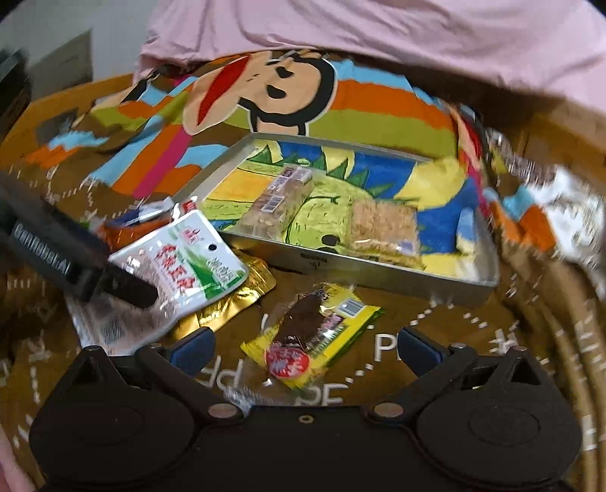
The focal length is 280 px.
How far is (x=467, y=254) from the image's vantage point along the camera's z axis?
270mm

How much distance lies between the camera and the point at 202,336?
0.372 ft

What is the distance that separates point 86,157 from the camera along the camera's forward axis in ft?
1.09

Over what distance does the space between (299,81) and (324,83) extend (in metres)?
0.05

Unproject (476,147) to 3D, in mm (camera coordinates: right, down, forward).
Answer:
(310, -207, 420)

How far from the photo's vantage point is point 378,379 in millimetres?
173

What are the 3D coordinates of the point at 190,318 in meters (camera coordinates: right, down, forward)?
(-0.089, 0.044, 0.203)

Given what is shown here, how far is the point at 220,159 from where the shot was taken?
373 mm

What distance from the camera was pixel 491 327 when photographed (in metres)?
0.20

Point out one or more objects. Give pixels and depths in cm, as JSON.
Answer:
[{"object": "sheet", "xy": [378, 34], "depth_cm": 47.1}, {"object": "small wrapper", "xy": [314, 333], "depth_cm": 18.9}]

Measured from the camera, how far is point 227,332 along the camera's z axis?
0.20m

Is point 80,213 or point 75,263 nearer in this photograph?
point 75,263

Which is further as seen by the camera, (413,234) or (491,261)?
(413,234)

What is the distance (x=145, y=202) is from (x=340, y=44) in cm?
55.3

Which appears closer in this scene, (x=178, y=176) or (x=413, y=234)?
(x=413, y=234)

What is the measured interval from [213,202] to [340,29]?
1.755ft

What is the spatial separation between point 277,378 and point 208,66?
74.6 centimetres

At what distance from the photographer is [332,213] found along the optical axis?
0.33 m
